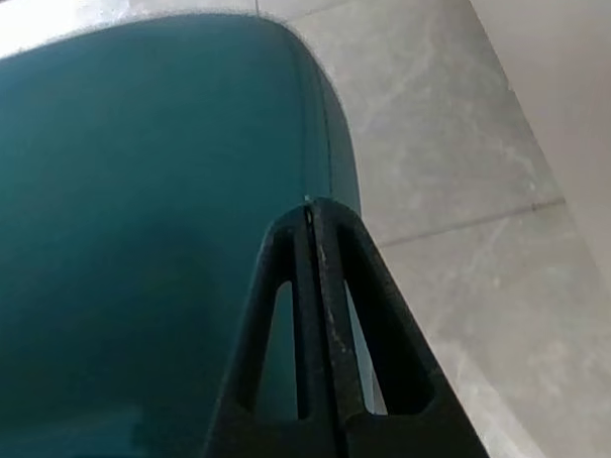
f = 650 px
I need to know: is point x=489, y=90 nearer the camera than point x=79, y=13 is? True or false? true
How far is point x=7, y=4 away from point x=316, y=15? Give it in cm. Round it. Reply in plain English. They're about 92 cm apart.
What depth would a depth sensor at the camera report for point x=577, y=357? Give it in cm. Round it. Reply in plain English. 73 cm.
depth from camera for point x=316, y=15
Give it in cm. Round it. Reply in plain English. 125 cm from the camera.
From where this photo was taken, how far away is point x=7, y=4? Give it in cm. Round it. Reply in plain English. 167 cm or so.
Which has more distance from the camera: point x=515, y=161 or point x=429, y=1? Reply in plain English. Point x=429, y=1, it's more distant.
Between point x=515, y=161 and point x=79, y=13, what's the distance? Give it in cm. Round it. Reply in plain English. Approximately 112 cm.
